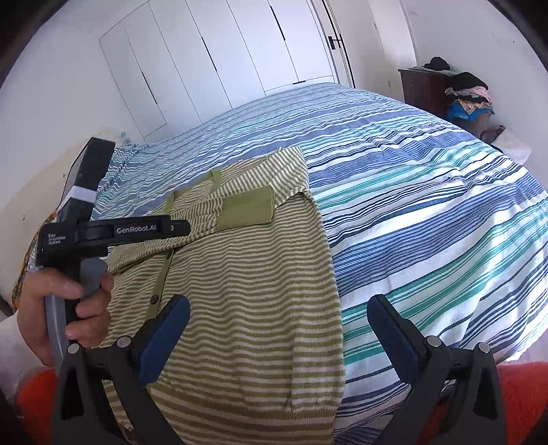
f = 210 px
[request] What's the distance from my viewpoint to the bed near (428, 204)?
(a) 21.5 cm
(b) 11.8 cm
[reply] a
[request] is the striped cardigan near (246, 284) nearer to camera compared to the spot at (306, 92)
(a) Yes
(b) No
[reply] a
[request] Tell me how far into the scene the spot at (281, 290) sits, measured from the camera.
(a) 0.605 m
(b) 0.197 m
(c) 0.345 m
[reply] b
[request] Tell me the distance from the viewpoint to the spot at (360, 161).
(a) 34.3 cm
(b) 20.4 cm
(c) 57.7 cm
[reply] a
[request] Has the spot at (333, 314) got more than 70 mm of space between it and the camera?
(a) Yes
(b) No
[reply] a
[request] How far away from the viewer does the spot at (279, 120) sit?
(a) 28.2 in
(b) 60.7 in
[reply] a
